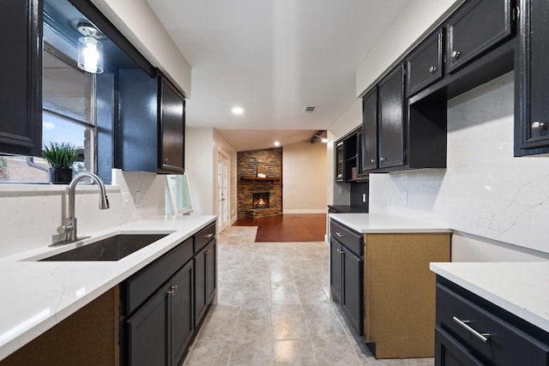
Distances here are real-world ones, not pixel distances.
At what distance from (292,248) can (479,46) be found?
4.27 metres

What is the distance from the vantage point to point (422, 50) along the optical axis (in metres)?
1.59

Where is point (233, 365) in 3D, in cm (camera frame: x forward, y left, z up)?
(172, 29, -128)

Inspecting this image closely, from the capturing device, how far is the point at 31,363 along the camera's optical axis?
0.79 m

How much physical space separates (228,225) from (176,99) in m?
5.59

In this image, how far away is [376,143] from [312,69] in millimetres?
1083

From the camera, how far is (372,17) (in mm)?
1831

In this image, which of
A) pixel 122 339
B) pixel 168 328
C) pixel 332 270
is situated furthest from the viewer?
pixel 332 270

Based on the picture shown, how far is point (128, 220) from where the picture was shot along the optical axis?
204cm

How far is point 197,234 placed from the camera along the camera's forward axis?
1.93m

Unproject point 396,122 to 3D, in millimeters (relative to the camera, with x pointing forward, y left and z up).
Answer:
(1901, -949, 473)

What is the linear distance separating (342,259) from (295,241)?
3.37 meters

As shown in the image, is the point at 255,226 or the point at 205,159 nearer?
the point at 205,159

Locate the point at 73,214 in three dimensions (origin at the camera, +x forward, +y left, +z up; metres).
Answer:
(1.39, 1.14, -0.18)

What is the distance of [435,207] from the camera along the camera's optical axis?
189cm

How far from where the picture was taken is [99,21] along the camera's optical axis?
4.44 ft

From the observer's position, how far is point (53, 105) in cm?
155

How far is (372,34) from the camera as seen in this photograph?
6.67ft

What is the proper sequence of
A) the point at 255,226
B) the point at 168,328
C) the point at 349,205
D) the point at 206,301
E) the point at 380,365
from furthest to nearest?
the point at 255,226
the point at 349,205
the point at 206,301
the point at 380,365
the point at 168,328

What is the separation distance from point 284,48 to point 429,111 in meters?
1.33

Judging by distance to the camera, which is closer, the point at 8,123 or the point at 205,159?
the point at 8,123

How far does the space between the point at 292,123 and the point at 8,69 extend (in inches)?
170

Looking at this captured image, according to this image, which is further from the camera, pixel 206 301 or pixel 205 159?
pixel 205 159
